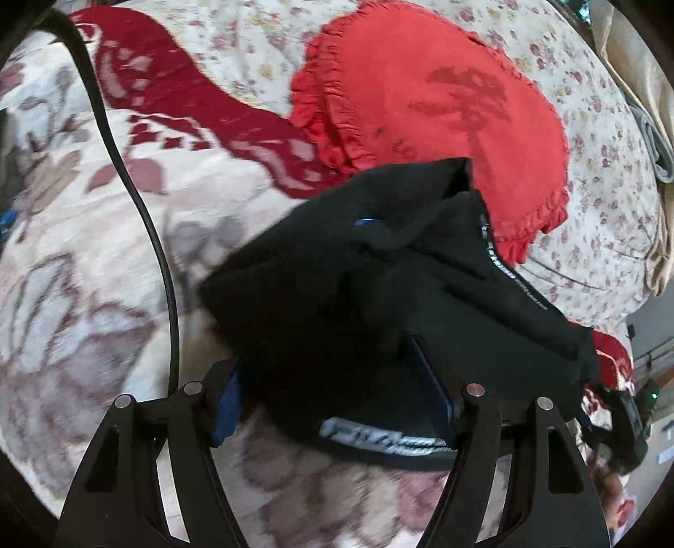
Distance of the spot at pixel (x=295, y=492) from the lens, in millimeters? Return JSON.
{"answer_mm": 93}

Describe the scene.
A dark, crumpled piece of fabric with pale printed strips lies on a blanket patterned in cream, red and muted purple. Behind it is a round red cushion with a frilled edge, resting against pale floral fabric. Black gripper fingers reach in from the bottom of the view, and a black cable curves down the left side.

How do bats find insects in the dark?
Many bats use echolocation, making high-pitched calls and listening for the echoes.

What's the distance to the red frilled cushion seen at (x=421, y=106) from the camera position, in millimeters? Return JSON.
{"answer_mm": 201}

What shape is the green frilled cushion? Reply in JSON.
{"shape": "round", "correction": "the frilled cushion is red, not green"}

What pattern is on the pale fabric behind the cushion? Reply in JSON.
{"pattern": "small floral print"}

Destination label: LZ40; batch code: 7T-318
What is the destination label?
It's LZ40.

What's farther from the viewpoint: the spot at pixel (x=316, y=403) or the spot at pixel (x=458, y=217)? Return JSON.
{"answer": "spot at pixel (x=458, y=217)"}

